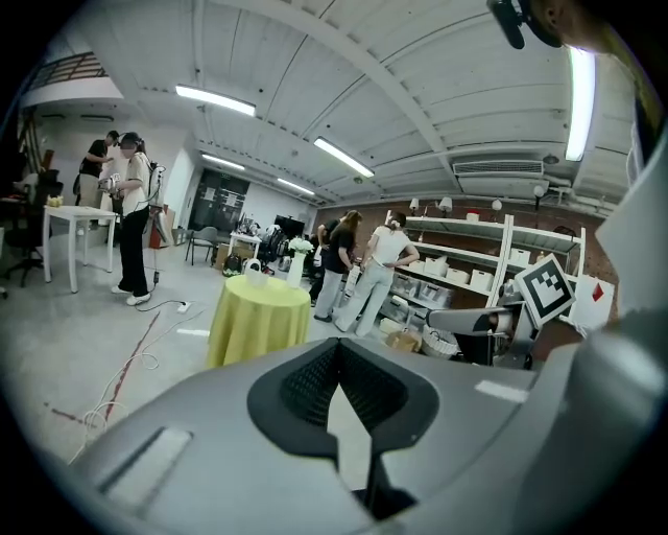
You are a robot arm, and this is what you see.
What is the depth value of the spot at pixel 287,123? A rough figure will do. 2.1 meters
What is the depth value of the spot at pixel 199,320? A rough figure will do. 1.2 meters
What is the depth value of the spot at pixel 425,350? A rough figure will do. 1.5 meters
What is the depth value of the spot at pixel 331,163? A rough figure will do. 3.1 meters
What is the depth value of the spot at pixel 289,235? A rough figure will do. 5.3 meters
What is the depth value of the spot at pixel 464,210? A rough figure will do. 2.2 meters
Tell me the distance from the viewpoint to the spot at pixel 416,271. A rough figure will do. 2.3 meters
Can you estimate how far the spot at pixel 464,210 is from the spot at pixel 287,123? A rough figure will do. 3.4 meters
